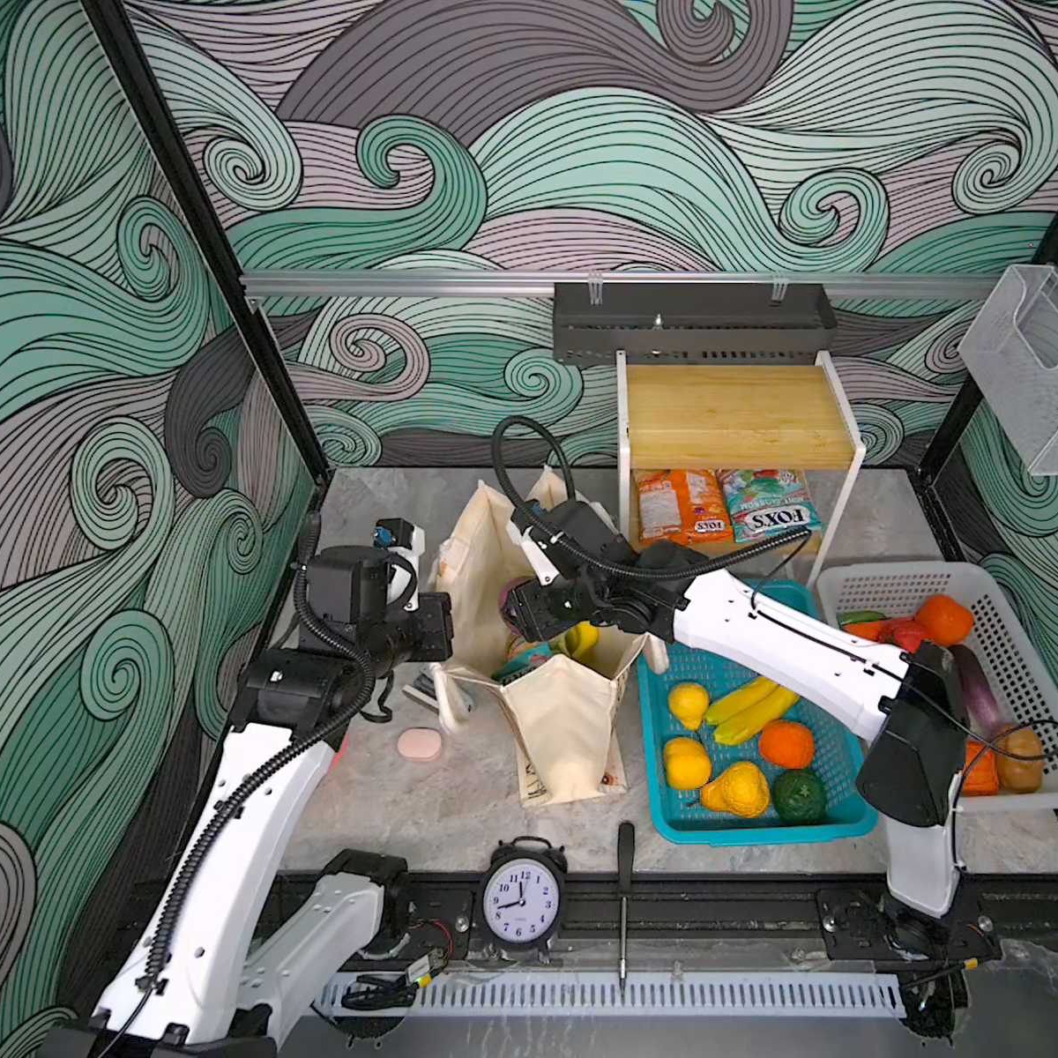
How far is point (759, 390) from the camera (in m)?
0.87
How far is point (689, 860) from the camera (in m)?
0.80
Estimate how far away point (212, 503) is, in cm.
94.1
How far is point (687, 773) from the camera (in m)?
0.82
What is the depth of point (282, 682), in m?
0.48
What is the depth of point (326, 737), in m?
0.48
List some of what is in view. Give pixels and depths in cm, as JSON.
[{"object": "pink round sponge", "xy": [412, 744], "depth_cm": 87.5}, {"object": "yellow orange bottom", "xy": [687, 765], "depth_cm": 82.0}, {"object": "yellow pear front", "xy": [742, 789], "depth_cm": 79.4}, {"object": "white grey stapler", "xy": [421, 688], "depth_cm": 92.4}, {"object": "black alarm clock", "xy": [522, 892], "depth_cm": 74.8}, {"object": "green avocado", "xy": [798, 798], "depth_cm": 79.0}]
